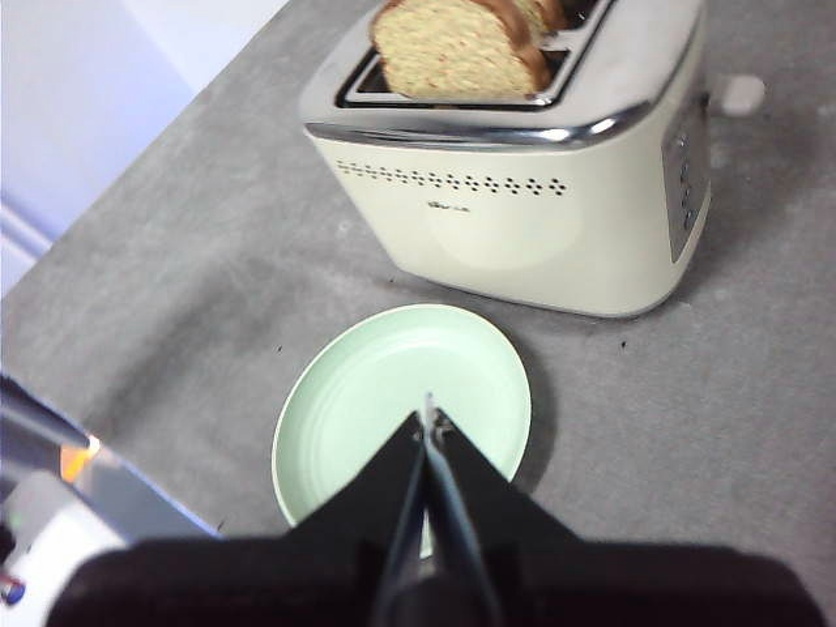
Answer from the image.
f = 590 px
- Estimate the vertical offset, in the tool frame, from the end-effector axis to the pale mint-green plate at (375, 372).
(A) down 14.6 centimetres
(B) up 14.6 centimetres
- A
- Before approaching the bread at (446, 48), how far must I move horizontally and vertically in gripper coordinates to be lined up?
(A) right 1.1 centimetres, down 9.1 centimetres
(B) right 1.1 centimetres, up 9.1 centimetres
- B
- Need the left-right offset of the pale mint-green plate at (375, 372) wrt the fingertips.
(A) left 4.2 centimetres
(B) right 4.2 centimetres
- A
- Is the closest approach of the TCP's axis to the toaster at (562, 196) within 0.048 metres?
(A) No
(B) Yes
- A
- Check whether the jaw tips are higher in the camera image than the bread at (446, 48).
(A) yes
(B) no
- B
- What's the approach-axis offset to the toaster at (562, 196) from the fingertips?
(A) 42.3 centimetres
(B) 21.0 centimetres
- B
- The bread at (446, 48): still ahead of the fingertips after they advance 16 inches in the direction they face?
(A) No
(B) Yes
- A
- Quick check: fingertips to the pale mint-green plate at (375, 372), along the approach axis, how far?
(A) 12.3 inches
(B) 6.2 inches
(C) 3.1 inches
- A
